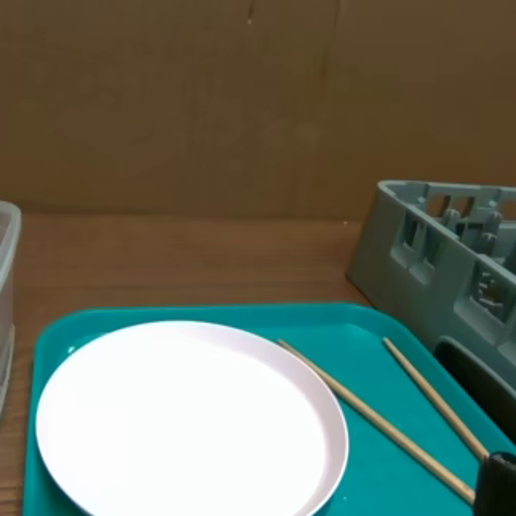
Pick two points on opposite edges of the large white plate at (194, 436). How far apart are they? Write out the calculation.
Real size ~ 18.4 cm
Opposite edges: (37, 437), (347, 437)
Size in the image = 347 - 37 = 310 px
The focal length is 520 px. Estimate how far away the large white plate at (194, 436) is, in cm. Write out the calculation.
Distance = focal length * real size / size in the image = 520 * 18.4 / 310 = 30.9 cm
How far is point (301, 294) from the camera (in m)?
0.511
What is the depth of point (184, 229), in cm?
60.3
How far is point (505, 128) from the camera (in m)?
0.696
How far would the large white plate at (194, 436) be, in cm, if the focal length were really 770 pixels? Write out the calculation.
Distance = focal length * real size / size in the image = 770 * 18.4 / 310 = 45.7 cm
